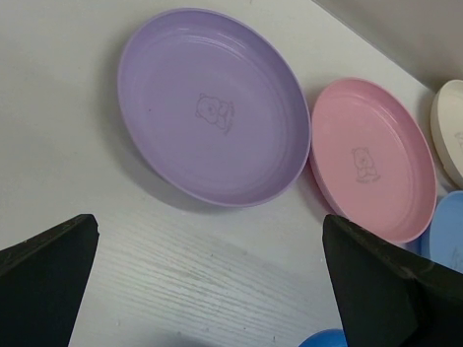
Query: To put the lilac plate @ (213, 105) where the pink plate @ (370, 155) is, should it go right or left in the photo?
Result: Right.
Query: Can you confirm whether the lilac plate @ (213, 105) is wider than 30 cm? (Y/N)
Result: N.
